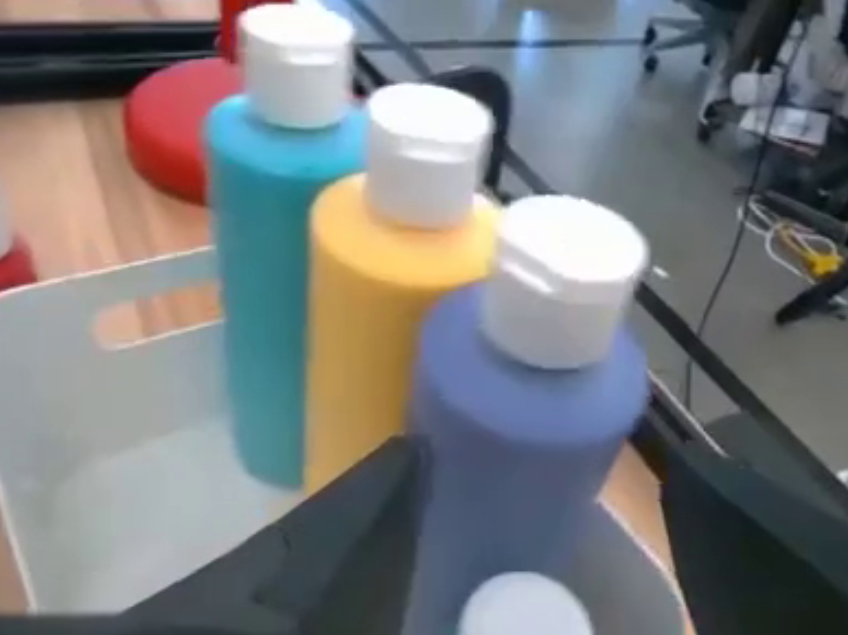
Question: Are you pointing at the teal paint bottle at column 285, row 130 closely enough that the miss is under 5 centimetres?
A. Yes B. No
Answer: B. No

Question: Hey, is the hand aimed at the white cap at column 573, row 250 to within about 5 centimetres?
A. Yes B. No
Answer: A. Yes

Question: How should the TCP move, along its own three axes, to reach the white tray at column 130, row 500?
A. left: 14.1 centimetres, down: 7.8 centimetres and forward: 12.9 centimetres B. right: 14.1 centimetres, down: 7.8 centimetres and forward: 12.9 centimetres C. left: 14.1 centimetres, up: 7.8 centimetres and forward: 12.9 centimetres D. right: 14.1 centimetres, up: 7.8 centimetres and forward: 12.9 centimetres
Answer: A. left: 14.1 centimetres, down: 7.8 centimetres and forward: 12.9 centimetres

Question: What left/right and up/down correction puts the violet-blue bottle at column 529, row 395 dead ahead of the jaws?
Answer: Left: 0.3 centimetres and up: 0.4 centimetres

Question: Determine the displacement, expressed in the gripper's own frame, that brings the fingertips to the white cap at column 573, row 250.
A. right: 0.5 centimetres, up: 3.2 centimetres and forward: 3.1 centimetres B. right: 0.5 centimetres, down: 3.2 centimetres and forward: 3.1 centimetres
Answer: A. right: 0.5 centimetres, up: 3.2 centimetres and forward: 3.1 centimetres

